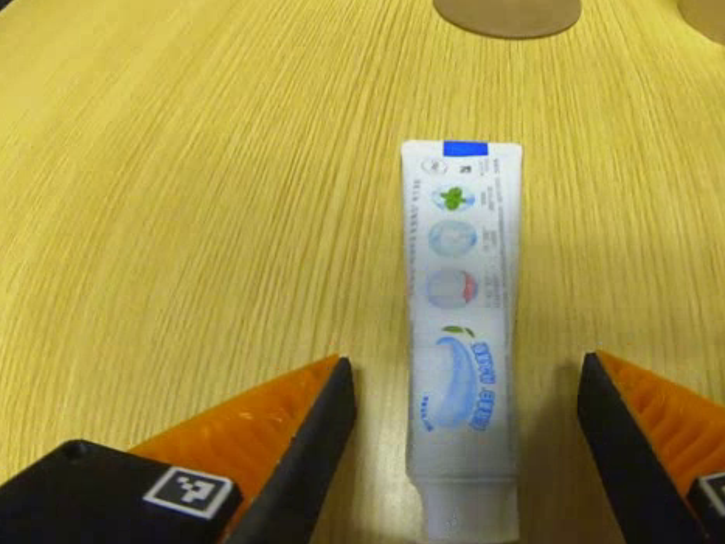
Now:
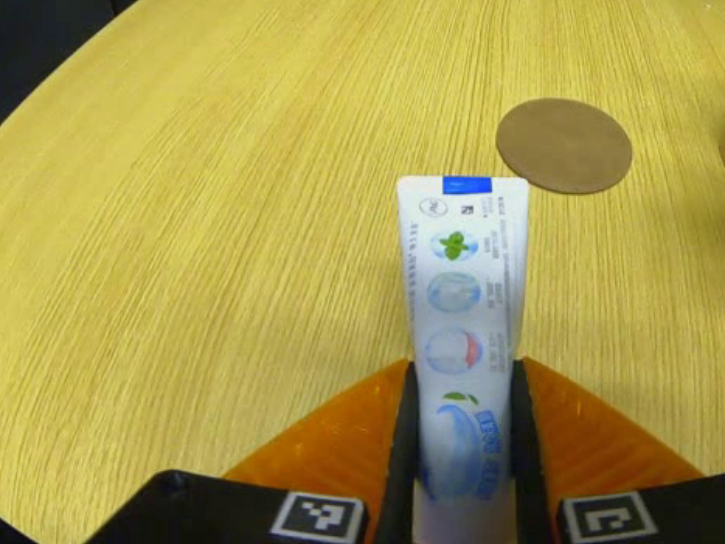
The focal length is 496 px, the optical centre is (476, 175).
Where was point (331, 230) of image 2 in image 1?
[252, 88]
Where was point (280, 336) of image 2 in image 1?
[187, 192]
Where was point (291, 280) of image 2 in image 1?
[205, 137]
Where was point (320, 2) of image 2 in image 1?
out of view
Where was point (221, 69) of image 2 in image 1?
out of view
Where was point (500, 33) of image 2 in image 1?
out of view
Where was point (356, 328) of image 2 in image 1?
[268, 176]
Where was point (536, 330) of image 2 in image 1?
hidden
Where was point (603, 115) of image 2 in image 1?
out of view
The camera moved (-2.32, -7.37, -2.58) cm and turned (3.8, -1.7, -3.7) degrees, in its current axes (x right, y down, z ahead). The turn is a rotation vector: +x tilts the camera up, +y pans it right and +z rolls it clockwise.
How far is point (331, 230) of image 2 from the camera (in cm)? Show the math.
In image 1: (252, 88)
Lens distortion: too large to triangulate
Depth ≈ 25.6 cm
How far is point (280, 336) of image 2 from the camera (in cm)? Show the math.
In image 1: (187, 192)
Lens distortion: too large to triangulate
Depth ≈ 21.2 cm
